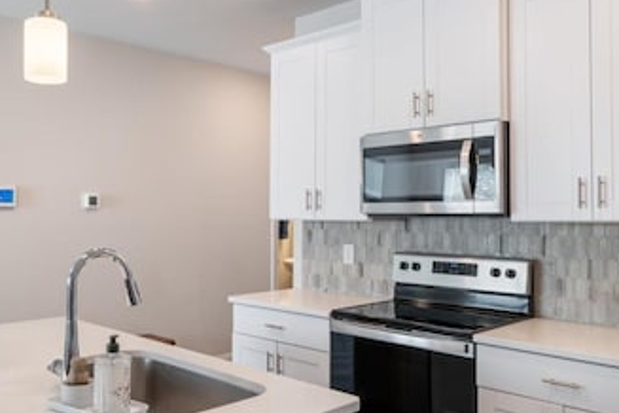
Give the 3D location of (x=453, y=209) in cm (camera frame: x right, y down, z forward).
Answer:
(64, 2, 279)

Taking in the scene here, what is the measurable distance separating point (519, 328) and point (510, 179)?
25.3 inches

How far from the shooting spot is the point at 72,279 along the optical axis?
1.56 m

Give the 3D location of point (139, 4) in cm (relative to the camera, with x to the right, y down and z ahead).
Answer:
(-104, -121, 358)

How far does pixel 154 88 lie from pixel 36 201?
129 centimetres

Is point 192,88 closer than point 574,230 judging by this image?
No

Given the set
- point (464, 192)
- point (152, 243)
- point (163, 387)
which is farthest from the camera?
point (152, 243)

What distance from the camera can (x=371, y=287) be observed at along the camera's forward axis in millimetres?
3543

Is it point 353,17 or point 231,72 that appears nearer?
point 353,17

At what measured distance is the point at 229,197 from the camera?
201 inches

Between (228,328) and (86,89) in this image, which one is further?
(228,328)

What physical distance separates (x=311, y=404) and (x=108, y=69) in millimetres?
3465

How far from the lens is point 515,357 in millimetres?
2347

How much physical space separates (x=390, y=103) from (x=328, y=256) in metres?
1.15

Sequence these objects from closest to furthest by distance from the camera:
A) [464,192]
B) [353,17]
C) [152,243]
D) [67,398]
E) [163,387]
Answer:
[67,398], [163,387], [464,192], [353,17], [152,243]

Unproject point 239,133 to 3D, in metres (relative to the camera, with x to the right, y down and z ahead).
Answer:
(-0.62, -0.63, 5.20)

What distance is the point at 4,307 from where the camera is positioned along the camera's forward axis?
3.65m

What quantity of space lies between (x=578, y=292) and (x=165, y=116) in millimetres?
3157

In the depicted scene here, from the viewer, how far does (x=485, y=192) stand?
8.87 feet

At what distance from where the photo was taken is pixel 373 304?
10.6ft

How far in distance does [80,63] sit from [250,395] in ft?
10.6

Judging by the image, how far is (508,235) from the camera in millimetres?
2983

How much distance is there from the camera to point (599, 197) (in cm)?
247
